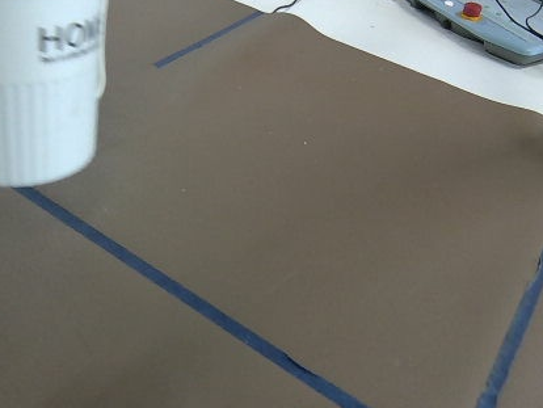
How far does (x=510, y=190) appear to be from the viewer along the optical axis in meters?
0.519

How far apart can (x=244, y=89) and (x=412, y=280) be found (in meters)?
0.263

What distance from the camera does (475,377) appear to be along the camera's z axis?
1.233 ft

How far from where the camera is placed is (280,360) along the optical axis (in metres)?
0.368

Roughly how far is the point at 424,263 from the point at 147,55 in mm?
357

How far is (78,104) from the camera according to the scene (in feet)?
1.065

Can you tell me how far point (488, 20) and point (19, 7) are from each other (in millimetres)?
864

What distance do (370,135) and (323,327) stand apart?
0.227 meters

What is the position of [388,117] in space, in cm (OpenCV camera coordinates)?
(11.3, -8.4, 58.5)

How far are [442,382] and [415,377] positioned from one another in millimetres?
17

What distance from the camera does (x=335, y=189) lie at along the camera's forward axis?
49.3 centimetres

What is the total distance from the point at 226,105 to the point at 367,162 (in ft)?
0.474

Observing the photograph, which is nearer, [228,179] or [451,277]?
[451,277]

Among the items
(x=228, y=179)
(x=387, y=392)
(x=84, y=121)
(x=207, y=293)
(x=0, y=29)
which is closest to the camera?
(x=0, y=29)

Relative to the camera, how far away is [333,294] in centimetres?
41.1

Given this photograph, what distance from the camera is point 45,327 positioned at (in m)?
0.364

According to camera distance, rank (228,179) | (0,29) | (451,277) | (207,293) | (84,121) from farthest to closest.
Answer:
1. (228,179)
2. (451,277)
3. (207,293)
4. (84,121)
5. (0,29)

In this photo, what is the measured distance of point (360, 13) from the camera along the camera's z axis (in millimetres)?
1008

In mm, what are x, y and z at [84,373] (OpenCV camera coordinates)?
(-106, 95, 344)

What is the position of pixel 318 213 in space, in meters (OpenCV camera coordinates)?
(0.036, 0.007, 0.469)

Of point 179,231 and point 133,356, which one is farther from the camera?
point 179,231

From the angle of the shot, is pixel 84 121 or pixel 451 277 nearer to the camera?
pixel 84 121

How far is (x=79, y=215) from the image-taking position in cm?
43.6
